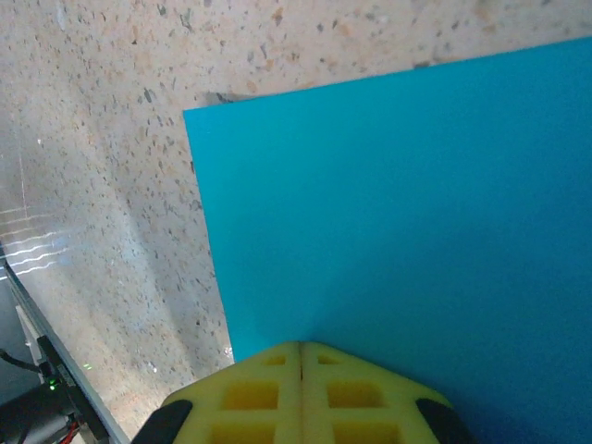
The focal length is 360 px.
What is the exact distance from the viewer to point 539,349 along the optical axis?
0.05 metres

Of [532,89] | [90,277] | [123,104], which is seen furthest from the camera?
[90,277]

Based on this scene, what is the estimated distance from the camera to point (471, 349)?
0.06 m

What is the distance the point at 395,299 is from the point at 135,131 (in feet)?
0.35

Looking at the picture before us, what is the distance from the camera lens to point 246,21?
0.251 ft

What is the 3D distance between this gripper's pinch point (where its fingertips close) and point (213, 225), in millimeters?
44

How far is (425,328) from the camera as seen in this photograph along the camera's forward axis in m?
0.07

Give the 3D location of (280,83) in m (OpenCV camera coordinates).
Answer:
(-0.003, -0.029, 0.075)

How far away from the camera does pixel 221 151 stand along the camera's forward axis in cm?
9.2

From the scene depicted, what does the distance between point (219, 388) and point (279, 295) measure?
0.03m

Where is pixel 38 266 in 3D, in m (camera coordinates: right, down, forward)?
(-0.257, 0.041, 0.356)

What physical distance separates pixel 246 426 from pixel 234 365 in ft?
0.06

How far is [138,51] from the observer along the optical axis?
4.35 inches

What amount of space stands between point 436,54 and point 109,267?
0.19 meters

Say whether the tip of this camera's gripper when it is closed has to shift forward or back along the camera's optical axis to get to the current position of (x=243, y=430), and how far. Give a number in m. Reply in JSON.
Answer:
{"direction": "back", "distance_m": 0.033}

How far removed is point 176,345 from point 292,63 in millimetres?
129

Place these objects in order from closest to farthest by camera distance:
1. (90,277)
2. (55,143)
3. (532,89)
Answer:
(532,89), (55,143), (90,277)

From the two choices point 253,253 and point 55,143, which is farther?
point 55,143

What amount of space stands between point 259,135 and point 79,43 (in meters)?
0.11

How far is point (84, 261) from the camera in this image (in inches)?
8.79

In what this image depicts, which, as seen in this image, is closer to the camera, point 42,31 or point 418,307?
point 418,307

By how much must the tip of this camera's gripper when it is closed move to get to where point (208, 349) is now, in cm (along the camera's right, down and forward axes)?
(-3.4, 1.1, 4.1)

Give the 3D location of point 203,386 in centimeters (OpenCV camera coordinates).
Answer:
(-1.8, 3.1, 6.9)

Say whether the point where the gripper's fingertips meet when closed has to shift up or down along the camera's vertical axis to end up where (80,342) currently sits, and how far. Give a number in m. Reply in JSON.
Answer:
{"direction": "down", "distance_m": 0.065}

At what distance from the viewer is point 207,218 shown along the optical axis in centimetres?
10.4

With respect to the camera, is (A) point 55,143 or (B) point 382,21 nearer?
(B) point 382,21

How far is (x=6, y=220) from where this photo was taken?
420 millimetres
